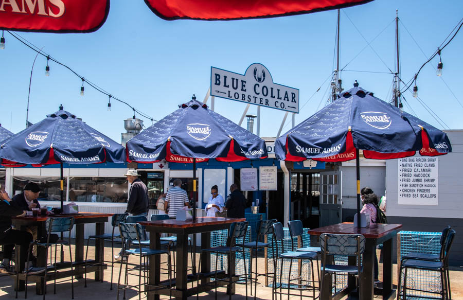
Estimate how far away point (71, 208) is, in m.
7.770
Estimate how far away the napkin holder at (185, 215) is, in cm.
656.6
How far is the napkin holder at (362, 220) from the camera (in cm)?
605.1
